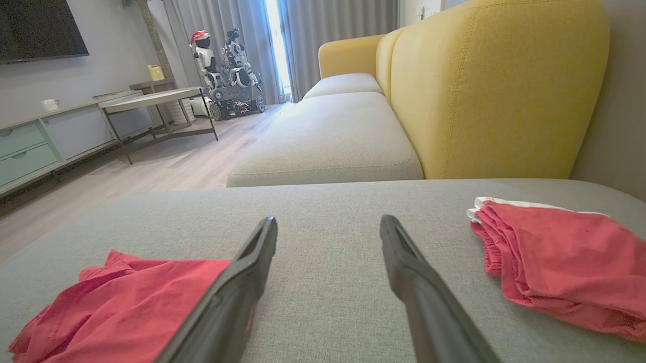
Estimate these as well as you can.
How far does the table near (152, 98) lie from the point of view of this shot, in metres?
2.080 metres.

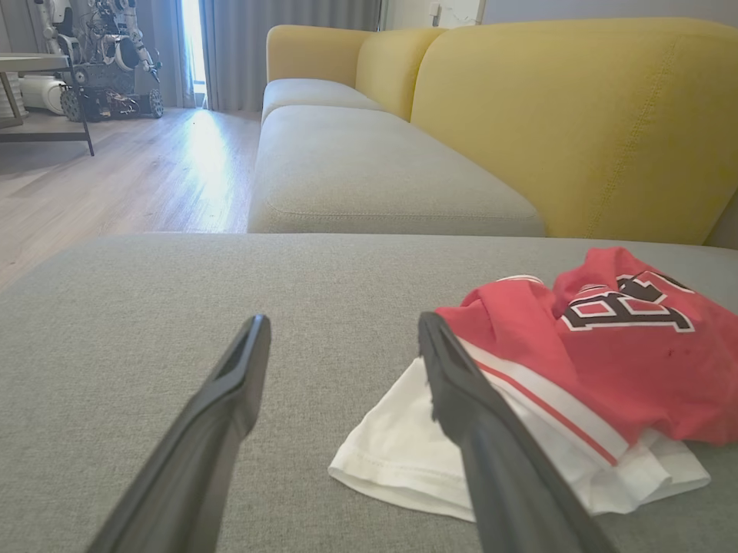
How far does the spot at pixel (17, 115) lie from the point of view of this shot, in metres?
2.322 metres.

